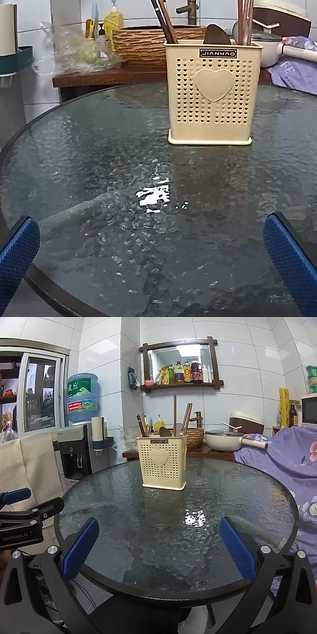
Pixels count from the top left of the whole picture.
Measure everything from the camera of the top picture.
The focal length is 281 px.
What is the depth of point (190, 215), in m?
0.290
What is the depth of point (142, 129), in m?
0.503
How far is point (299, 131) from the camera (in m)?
0.469
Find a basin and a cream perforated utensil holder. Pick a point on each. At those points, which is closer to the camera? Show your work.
Basin: pixel (149, 43), depth ≈ 94.1 cm
Cream perforated utensil holder: pixel (211, 98), depth ≈ 39.9 cm
Comparison: 39.9 < 94.1
Closer to the camera: cream perforated utensil holder
